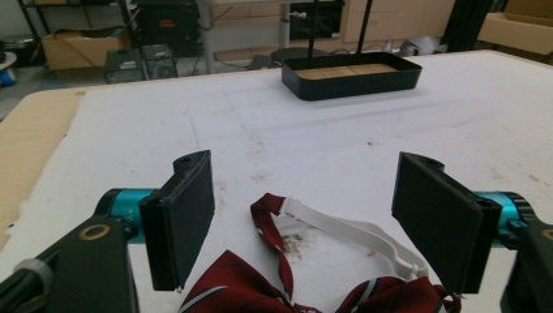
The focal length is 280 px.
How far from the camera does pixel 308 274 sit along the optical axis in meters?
0.176

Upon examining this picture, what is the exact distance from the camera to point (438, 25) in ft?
10.154

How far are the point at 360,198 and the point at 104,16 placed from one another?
3.047 metres

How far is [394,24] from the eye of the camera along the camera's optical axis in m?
2.910

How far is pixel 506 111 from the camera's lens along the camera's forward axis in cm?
37.1

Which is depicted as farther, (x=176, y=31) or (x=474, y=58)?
(x=176, y=31)

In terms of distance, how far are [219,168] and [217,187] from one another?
25 millimetres

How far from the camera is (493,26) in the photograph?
1.637m

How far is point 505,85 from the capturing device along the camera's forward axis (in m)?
0.453

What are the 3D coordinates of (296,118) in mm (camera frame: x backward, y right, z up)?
(-342, 24, 47)

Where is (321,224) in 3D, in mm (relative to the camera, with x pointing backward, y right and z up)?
(-203, 32, -49)

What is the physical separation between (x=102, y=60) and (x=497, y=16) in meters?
2.693

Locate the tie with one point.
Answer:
(270, 290)

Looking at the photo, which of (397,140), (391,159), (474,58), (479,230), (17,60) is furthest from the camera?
(17,60)

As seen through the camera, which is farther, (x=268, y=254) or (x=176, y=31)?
(x=176, y=31)

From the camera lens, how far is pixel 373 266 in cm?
18.0

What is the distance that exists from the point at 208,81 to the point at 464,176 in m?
0.353

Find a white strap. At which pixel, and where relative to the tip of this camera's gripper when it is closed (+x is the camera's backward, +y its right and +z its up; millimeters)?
(346, 231), offset (-84, 39, -45)

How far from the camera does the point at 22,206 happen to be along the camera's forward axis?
0.714 ft
